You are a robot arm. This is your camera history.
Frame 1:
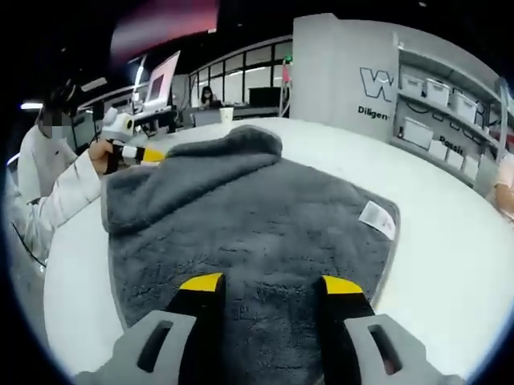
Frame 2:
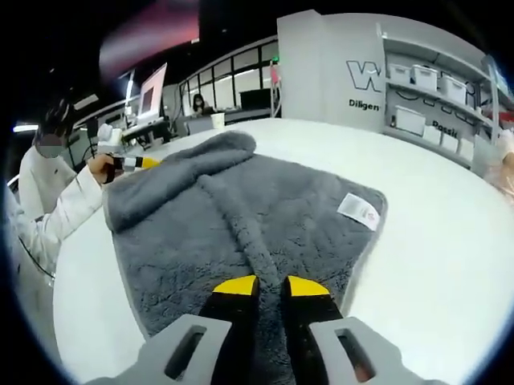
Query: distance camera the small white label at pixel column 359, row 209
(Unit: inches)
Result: 7.1
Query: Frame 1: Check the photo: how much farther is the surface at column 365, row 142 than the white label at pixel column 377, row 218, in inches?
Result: 17.3
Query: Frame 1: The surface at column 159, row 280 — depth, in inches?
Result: 4.2
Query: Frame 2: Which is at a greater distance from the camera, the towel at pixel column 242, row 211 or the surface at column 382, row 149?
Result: surface at column 382, row 149
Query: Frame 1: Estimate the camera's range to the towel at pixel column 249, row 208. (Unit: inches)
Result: 7.5
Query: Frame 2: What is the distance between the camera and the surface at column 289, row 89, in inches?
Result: 91.9
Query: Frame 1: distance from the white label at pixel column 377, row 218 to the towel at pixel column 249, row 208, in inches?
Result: 6.0
